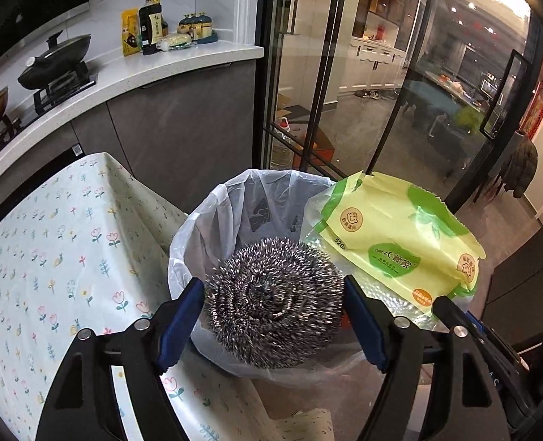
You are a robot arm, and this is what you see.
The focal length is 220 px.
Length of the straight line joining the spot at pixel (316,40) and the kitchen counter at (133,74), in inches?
roughly 21.0 in

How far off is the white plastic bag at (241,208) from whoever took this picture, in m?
roughly 0.297 m

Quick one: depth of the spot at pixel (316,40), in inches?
roughly 19.4 in

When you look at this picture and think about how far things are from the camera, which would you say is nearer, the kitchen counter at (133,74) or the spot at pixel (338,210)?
the spot at pixel (338,210)

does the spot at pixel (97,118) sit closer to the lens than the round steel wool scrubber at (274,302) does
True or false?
false

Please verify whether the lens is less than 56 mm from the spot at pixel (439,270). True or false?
false

